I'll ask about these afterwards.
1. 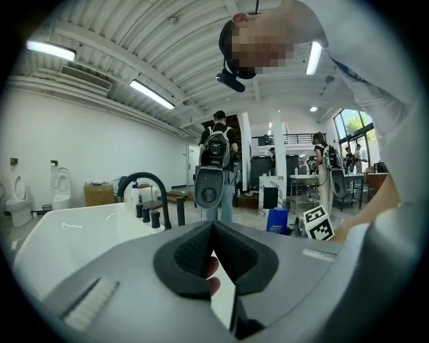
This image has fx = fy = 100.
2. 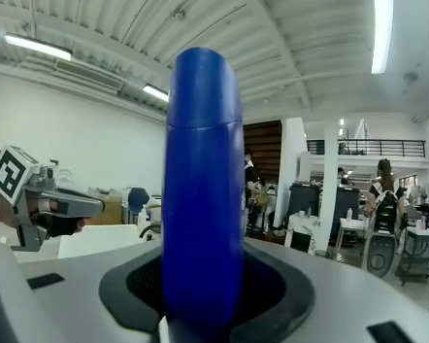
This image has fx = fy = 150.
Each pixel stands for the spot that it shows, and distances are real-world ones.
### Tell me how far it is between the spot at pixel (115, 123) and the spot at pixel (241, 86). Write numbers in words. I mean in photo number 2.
Two hundred eighty-four centimetres.

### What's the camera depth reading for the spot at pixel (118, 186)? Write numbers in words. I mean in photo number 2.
Three hundred eight centimetres.

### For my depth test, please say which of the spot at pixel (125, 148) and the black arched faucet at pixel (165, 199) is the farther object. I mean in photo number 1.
The spot at pixel (125, 148).

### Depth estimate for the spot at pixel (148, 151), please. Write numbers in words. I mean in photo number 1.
Two hundred ninety-eight centimetres.

